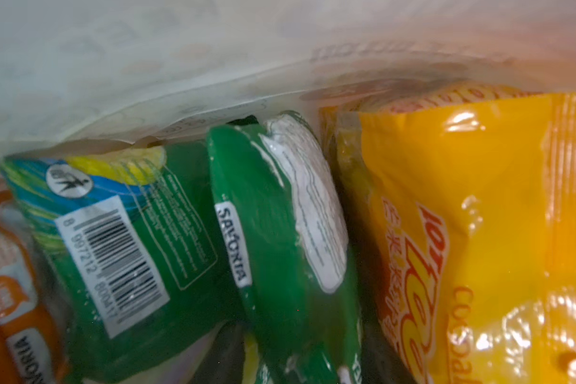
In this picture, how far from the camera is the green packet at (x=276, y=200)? ~3.4in.
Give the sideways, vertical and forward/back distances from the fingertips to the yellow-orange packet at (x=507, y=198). Right by 2.0in, up by 1.8in and forward by 0.1in.
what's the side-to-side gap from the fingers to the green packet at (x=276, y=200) Left by 0.2in.
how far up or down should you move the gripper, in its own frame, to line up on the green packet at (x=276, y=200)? Up by 1.5in.
